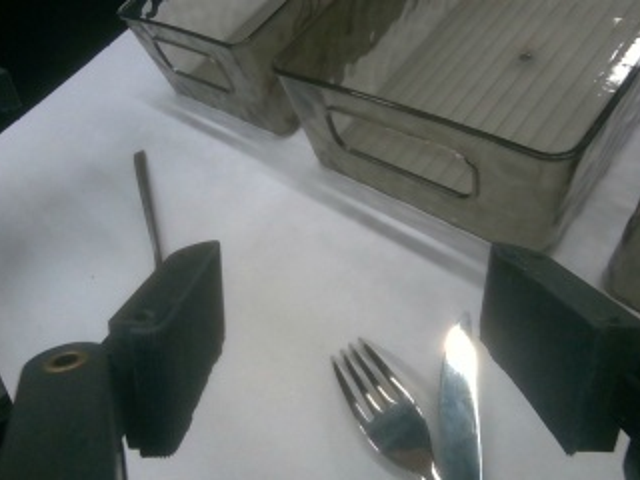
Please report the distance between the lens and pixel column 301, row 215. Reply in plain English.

The z-distance from the camera to pixel column 301, row 215 is 26.7 centimeters.

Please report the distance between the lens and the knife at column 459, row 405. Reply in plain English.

The z-distance from the camera to the knife at column 459, row 405 is 17.8 centimeters.

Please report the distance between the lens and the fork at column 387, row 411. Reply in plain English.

The z-distance from the camera to the fork at column 387, row 411 is 18.2 centimeters.

